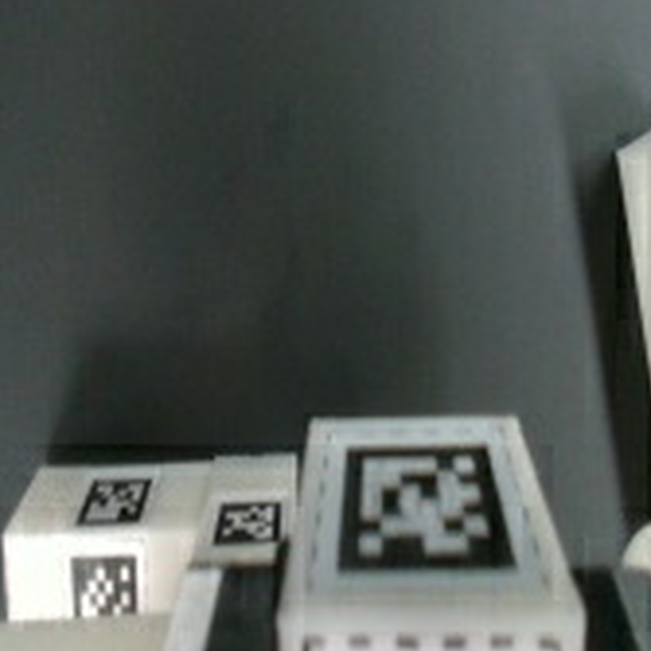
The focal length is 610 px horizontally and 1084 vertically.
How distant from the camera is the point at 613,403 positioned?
24.1 centimetres

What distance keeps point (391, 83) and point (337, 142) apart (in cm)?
2.4

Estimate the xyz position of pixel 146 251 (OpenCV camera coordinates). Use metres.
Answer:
(-0.064, -0.015, 0.227)

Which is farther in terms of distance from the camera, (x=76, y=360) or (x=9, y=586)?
(x=76, y=360)

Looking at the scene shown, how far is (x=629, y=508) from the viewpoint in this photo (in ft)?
0.81

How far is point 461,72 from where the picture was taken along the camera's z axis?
0.23 m

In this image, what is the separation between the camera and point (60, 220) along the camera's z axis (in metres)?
0.23

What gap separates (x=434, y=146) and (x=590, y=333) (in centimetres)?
7.6

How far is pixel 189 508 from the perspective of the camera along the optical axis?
0.21 m

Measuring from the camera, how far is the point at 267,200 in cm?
22.7

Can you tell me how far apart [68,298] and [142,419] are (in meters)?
0.04

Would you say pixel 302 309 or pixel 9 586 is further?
pixel 302 309

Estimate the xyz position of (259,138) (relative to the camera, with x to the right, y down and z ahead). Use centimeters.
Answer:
(-2.4, -3.8, 22.5)

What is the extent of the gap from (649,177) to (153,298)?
0.18m

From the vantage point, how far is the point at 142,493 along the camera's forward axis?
21.9 centimetres

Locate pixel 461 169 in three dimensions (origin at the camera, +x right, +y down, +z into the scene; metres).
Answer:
(0.052, -0.033, 0.229)

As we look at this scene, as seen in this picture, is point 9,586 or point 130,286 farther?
point 130,286

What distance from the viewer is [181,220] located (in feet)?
0.74

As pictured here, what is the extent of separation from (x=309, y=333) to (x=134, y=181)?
7.0cm

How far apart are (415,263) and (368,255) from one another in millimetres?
18

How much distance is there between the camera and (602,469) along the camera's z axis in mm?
243
